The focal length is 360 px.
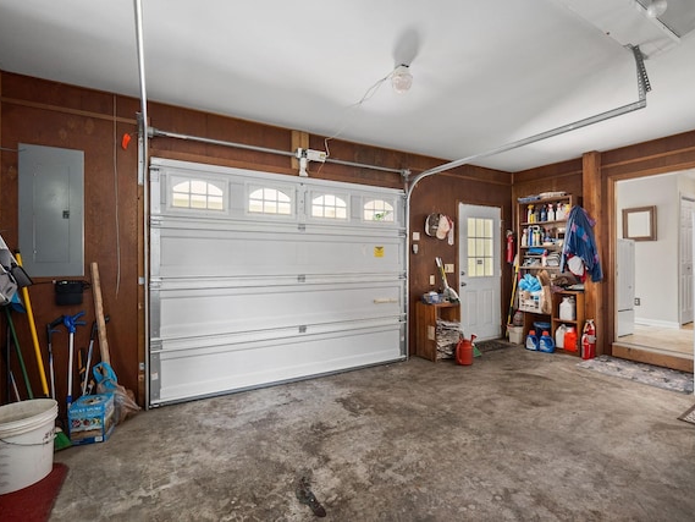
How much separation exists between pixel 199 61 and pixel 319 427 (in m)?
2.97

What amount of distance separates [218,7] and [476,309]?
495 cm

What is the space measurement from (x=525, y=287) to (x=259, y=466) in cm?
461

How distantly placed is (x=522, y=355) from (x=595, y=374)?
96 cm

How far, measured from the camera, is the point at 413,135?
4.19 meters

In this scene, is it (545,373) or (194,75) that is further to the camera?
(545,373)

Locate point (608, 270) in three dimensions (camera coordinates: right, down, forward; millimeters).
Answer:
(3509, 131, 4701)

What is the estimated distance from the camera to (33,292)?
2.92 m

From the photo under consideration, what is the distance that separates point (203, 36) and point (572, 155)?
4.89 m

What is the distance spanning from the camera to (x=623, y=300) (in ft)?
16.6

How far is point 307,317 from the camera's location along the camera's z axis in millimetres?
4025

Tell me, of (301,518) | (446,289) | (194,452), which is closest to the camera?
(301,518)

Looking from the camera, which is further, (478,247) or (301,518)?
(478,247)

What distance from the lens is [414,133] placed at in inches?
164

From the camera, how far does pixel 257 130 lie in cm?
383

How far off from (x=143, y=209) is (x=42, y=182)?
729 millimetres

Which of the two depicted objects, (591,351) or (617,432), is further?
(591,351)

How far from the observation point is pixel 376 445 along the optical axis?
8.47ft

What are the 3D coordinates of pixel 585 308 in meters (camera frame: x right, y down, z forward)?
(3.26, 0.65, 4.80)

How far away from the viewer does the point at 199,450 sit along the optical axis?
2558 mm

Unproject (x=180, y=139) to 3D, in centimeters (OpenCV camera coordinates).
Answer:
(-161, -116, 346)

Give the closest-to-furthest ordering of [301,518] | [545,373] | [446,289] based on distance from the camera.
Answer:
[301,518]
[545,373]
[446,289]

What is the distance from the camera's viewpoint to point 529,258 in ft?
18.3
